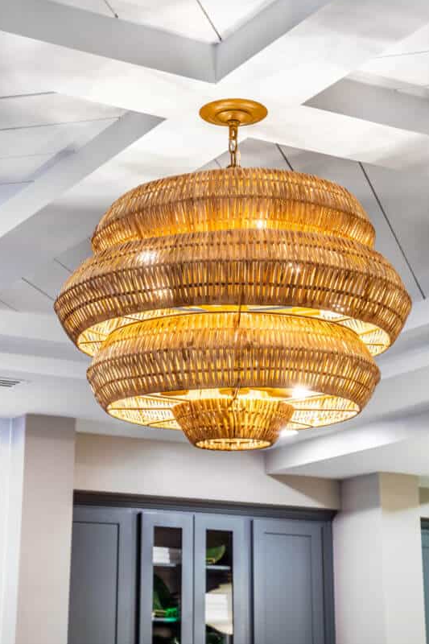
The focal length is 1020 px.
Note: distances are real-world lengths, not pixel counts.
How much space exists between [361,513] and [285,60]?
408 centimetres

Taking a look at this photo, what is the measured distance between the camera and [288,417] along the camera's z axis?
6.26 feet

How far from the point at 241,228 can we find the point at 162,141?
0.52m

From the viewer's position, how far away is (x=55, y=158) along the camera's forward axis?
2.50 metres

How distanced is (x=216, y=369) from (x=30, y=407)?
9.80 feet

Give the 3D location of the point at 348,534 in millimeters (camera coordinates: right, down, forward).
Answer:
(733, 1168, 5617)

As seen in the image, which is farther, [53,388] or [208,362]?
[53,388]

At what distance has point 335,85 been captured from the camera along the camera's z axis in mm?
2070

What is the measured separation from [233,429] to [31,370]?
2.30 metres

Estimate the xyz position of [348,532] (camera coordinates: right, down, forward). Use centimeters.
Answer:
(73, 116, 562)

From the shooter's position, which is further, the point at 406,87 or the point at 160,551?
the point at 160,551

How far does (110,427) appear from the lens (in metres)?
4.88

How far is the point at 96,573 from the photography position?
4.91 meters

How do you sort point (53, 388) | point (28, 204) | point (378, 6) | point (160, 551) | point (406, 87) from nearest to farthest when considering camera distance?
point (378, 6) < point (406, 87) < point (28, 204) < point (53, 388) < point (160, 551)

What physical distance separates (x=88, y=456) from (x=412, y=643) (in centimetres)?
196

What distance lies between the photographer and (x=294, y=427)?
6.55 ft

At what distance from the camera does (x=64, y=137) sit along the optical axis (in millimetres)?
2368

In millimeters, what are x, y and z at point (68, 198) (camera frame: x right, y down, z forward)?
(-347, -294, 2431)

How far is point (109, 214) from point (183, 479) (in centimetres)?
356

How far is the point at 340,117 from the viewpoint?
2077 mm

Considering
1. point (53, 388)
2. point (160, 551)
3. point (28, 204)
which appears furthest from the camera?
point (160, 551)

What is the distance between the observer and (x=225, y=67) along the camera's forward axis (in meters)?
1.85
